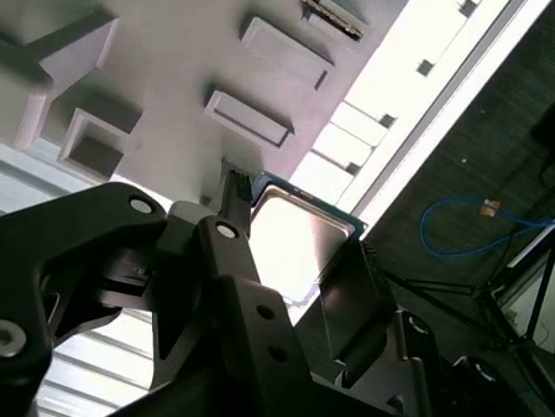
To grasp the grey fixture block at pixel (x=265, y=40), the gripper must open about 0.018 m.
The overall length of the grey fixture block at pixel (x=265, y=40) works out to 0.054 m.
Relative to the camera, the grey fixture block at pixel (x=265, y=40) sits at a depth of 0.285 m.
